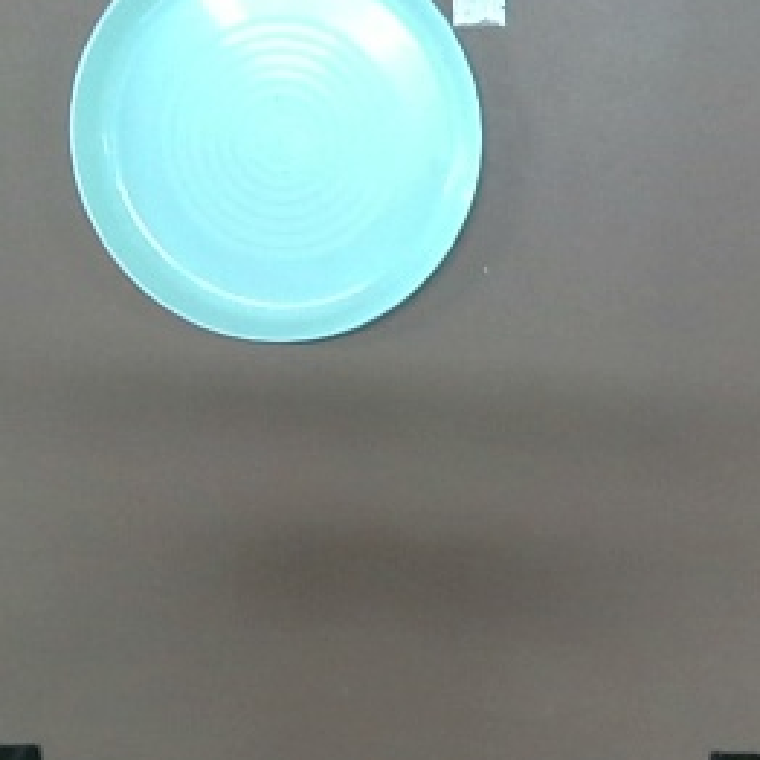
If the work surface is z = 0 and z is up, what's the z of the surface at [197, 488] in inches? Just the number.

0

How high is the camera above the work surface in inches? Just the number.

21

